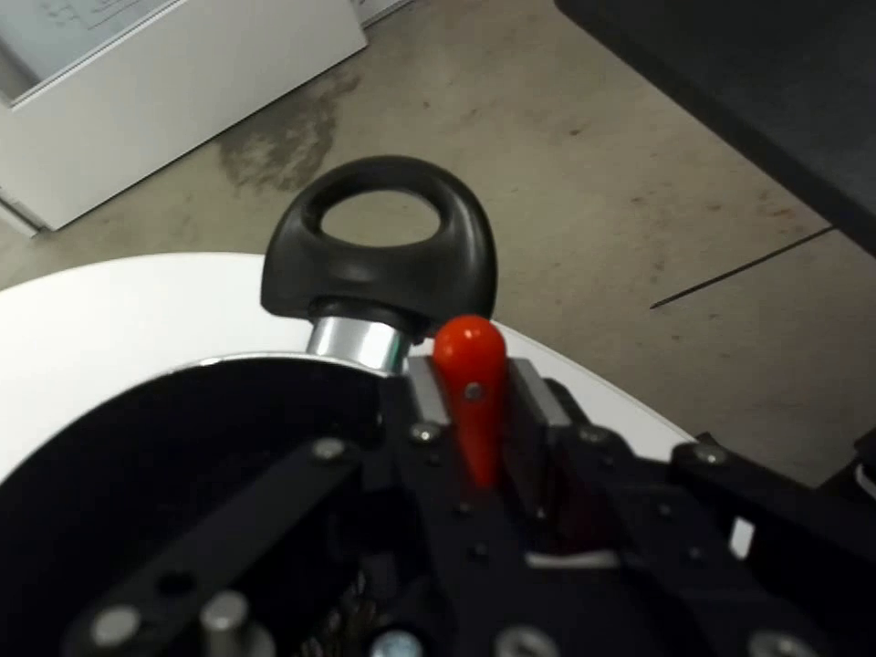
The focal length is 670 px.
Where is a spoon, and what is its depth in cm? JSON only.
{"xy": [470, 351], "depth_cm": 15.9}
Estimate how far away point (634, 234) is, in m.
1.05
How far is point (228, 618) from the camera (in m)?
0.08
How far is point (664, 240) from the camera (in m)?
1.02
